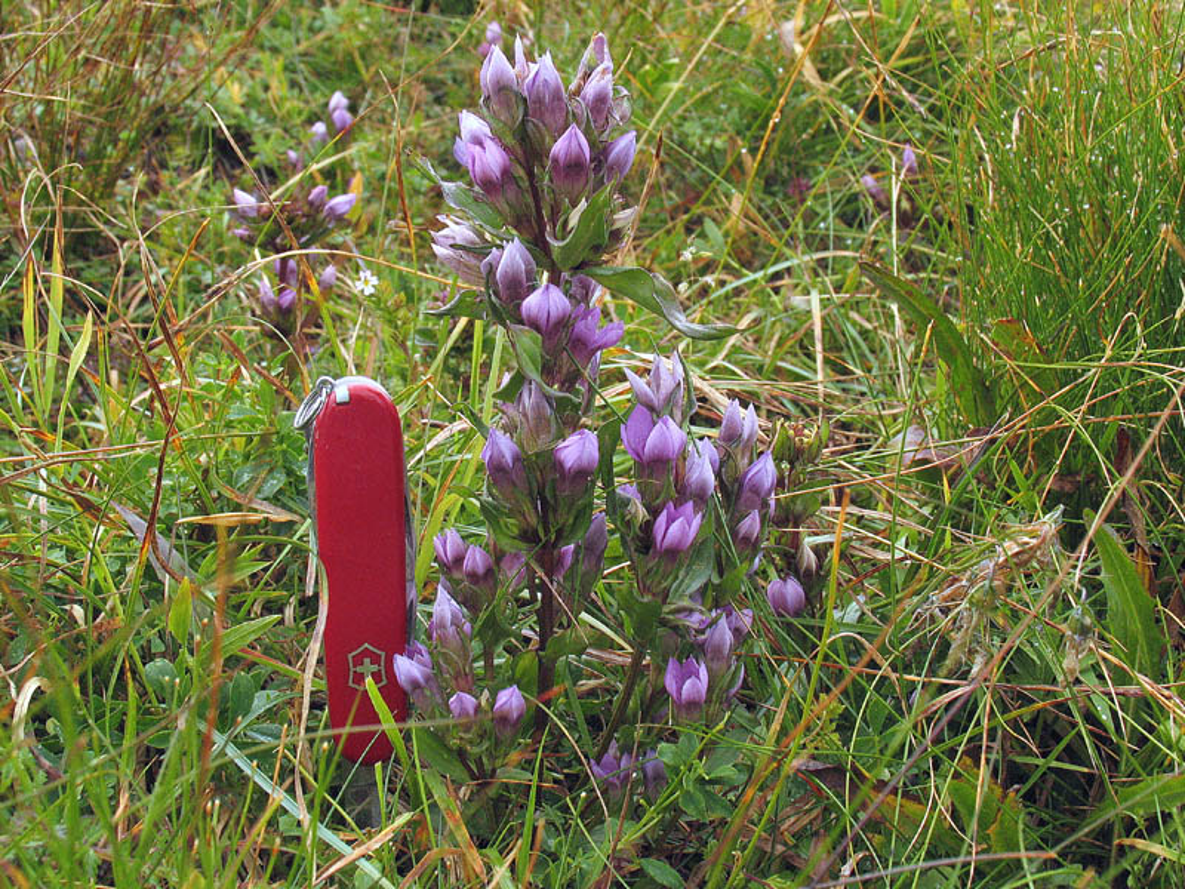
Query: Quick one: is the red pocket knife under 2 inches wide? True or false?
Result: true
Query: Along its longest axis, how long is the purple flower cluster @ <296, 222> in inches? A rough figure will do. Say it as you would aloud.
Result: three inches
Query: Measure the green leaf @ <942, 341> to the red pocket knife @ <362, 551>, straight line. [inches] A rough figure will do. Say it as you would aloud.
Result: eight inches
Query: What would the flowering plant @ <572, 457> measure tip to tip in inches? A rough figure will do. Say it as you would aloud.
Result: seven inches
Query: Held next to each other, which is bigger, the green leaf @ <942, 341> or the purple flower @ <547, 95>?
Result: the green leaf
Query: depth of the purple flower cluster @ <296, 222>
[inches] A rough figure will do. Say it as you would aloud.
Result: twenty-four inches
